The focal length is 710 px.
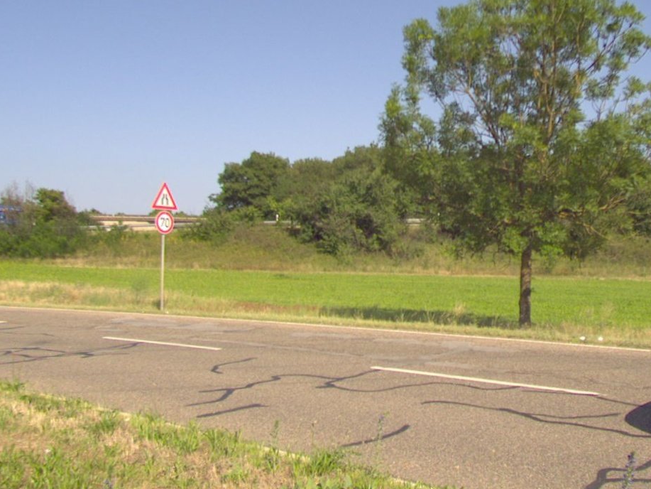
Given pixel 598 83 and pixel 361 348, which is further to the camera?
pixel 598 83

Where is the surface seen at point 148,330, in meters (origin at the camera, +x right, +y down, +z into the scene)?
(-3.39, 1.63, 14.15)

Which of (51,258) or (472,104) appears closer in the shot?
(472,104)

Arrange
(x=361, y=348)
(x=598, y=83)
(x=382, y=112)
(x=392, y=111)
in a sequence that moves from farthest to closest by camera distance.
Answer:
(x=382, y=112), (x=392, y=111), (x=598, y=83), (x=361, y=348)

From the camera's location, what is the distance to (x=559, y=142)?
13.5 m

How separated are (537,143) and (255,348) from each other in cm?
611

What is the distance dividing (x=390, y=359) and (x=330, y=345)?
182 centimetres

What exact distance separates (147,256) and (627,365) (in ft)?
192

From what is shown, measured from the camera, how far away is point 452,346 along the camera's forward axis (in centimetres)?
1078

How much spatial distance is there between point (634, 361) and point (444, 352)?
2560 mm

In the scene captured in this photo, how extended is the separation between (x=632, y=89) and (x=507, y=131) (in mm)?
2642

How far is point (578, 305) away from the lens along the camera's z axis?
25.3m

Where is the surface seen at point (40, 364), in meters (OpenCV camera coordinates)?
(-3.84, 1.58, 10.11)

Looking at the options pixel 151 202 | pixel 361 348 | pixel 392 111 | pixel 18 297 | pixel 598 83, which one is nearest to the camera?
pixel 361 348

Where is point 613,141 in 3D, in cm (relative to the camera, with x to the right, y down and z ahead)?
(470, -163, 1118)

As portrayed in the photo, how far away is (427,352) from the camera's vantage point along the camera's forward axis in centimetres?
1012

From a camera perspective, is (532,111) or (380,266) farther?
(380,266)

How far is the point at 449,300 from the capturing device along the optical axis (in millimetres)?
27836

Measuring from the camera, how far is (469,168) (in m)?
13.7

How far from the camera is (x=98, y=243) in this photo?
70.0 m

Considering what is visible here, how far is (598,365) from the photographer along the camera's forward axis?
8550 mm

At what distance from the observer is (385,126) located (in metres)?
14.5

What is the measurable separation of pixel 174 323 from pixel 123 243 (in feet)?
184
